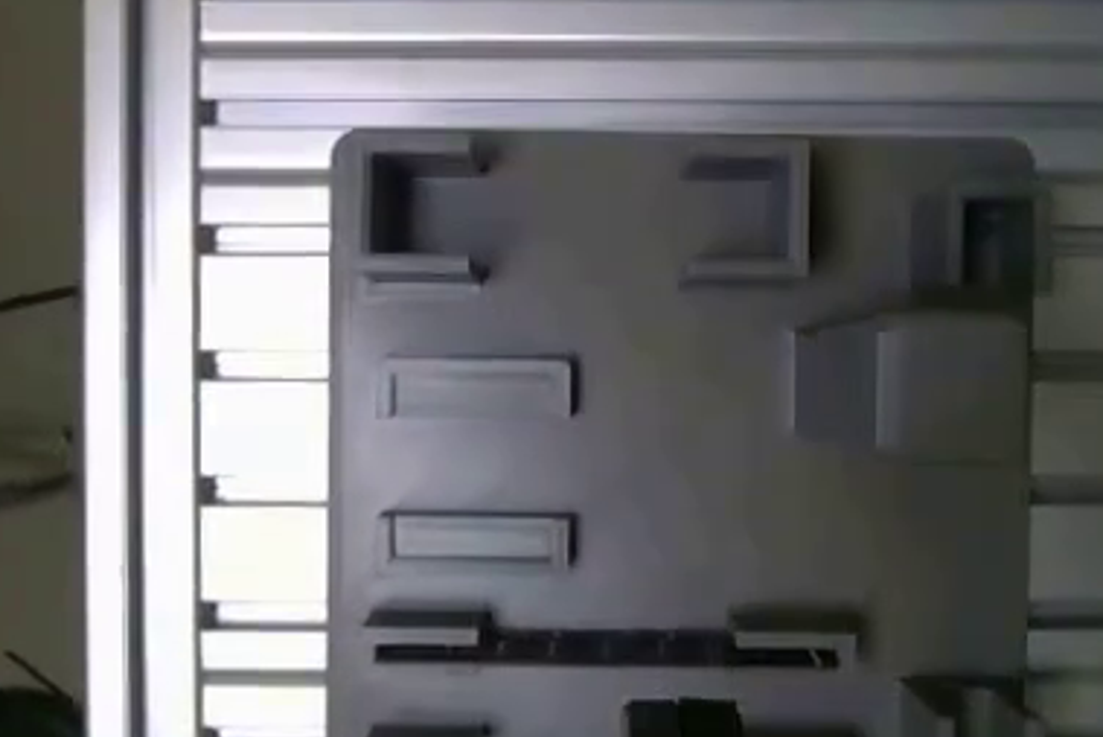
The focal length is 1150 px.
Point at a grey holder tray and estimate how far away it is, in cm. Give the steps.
Location: (685, 394)
Edges: (332, 466), (1025, 474)
Span in the image = sqrt((1025 - 332)^2 + (474 - 466)^2) = 693 px
Real span: about 21.3 cm
Distance from the camera = focal length * real span / span in the image = 1150 * 21.3 / 693 = 35.3 cm
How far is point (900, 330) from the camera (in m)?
0.217
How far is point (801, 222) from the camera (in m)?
0.314
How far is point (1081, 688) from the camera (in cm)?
36.2
